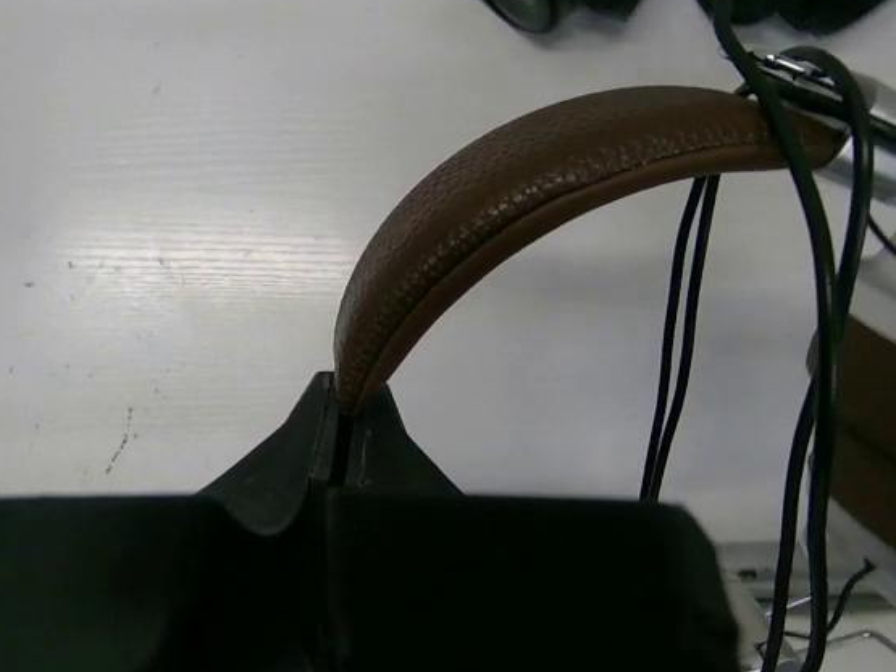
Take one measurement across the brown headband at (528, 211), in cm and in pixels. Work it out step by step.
True size ≈ 8.0 cm
Edge pixels: (337, 321), (732, 95)
Apparent size = √((732 - 337)² + (321 - 95)²) = 455 px
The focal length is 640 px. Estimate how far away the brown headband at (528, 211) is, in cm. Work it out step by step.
Depth = focal length × true size / apparent size = 640 × 8.0 / 455 = 11.3 cm
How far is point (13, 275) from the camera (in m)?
0.36
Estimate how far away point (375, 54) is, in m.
0.36
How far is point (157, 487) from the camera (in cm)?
35.8
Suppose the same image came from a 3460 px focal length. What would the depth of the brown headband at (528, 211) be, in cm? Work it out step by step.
Depth = focal length × true size / apparent size = 3460 × 8.0 / 455 = 60.8 cm
